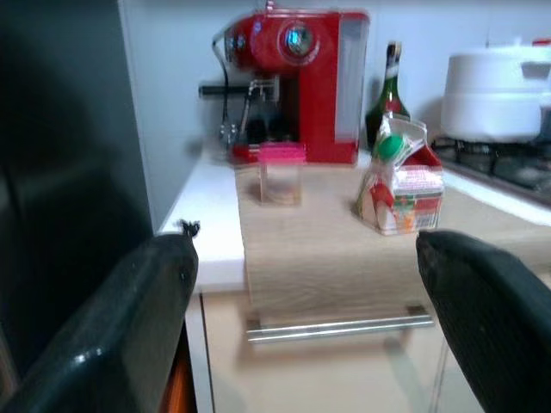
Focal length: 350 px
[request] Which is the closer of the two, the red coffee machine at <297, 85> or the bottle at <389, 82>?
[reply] The red coffee machine.
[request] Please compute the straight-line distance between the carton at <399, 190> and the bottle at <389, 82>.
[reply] Around 498 millimetres.
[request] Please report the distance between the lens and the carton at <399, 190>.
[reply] Around 354 millimetres.
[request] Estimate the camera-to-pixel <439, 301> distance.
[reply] Around 89 millimetres.
